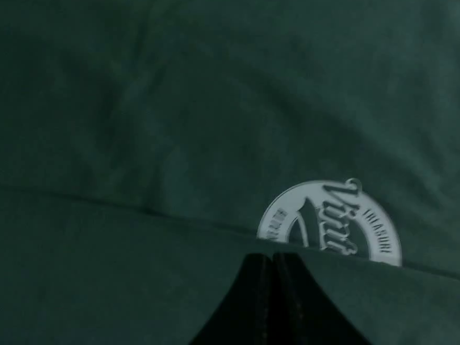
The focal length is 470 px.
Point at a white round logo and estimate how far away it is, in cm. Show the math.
Pixel: (315, 217)
Opposite edges: (273, 201), (393, 225)
Size in pixels = √((393 − 273)² + (225 − 201)²) = 122 px
Actual size ≈ 7.1 cm
Distance from the camera = focal length × actual size / size in pixels = 470 × 7.1 / 122 = 27.4 cm
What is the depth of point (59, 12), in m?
0.32
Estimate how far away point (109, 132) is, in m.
0.29
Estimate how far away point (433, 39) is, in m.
0.33
